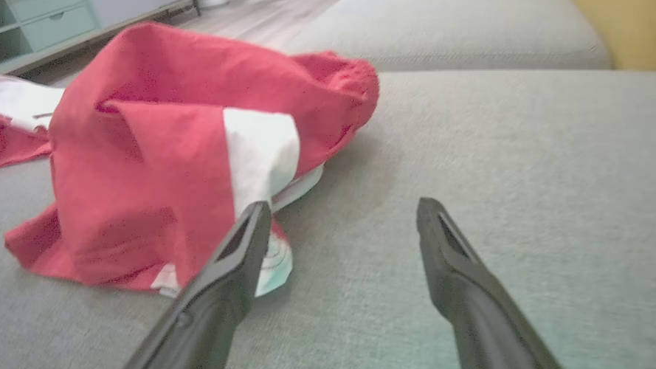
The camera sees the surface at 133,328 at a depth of 0.184 metres.
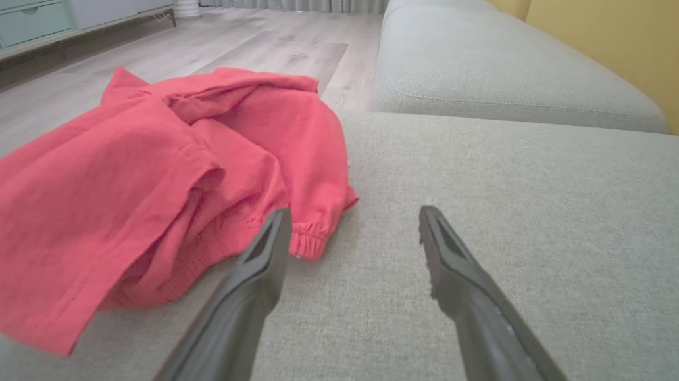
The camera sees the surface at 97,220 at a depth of 0.166 metres.
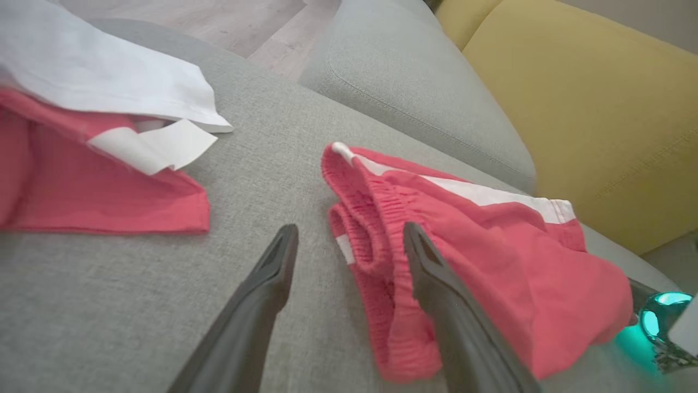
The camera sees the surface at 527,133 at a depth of 0.733 metres.
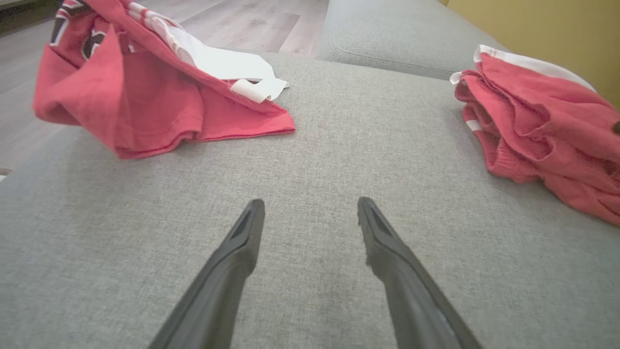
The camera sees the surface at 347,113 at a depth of 0.240 metres.
